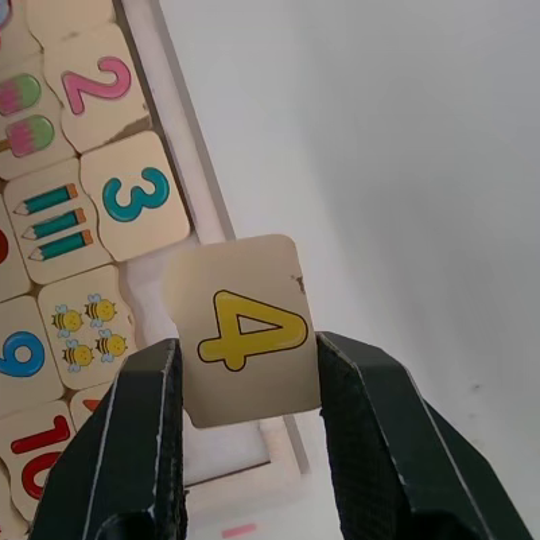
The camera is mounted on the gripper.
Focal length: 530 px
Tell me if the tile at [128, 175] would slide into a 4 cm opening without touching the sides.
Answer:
yes
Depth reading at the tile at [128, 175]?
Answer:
16.5 cm
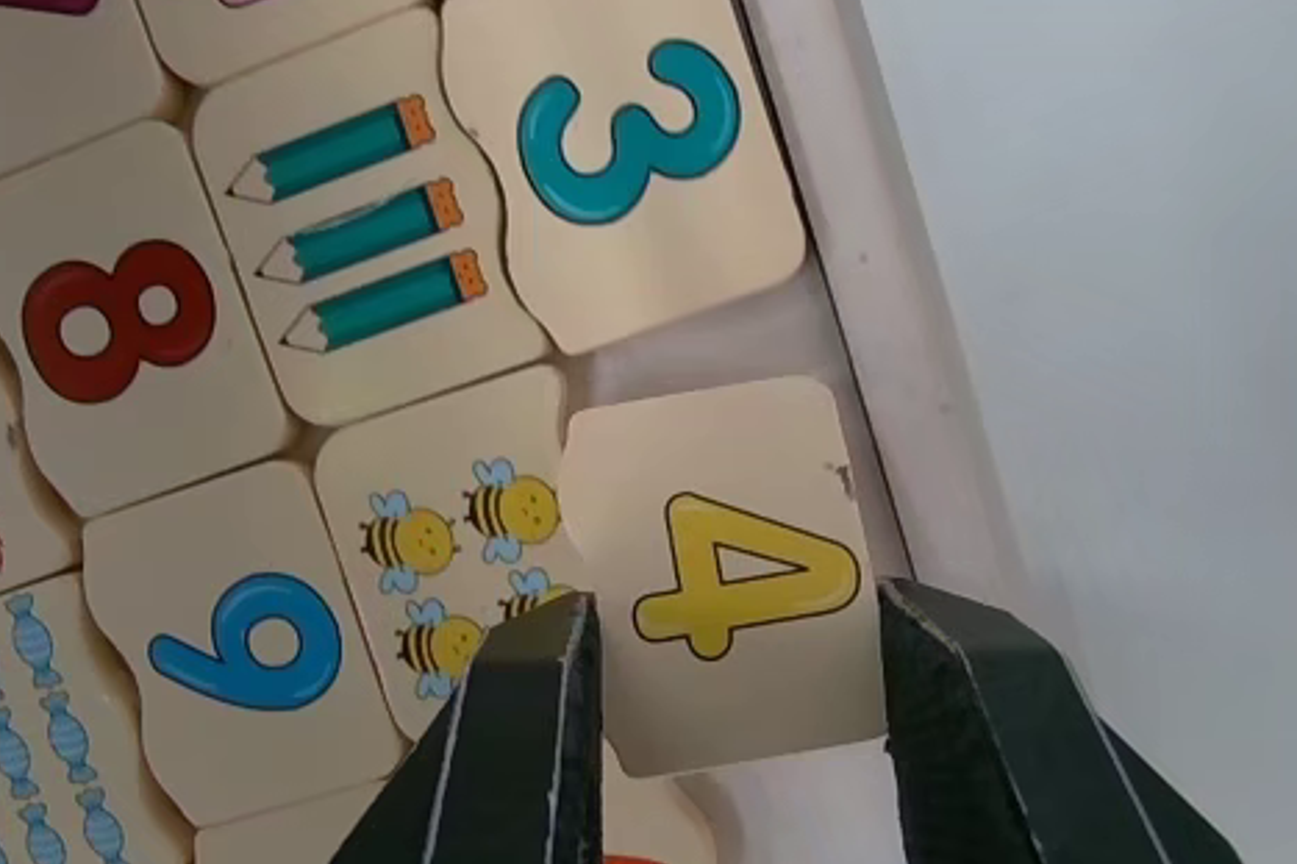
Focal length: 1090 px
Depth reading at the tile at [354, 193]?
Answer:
10.6 cm
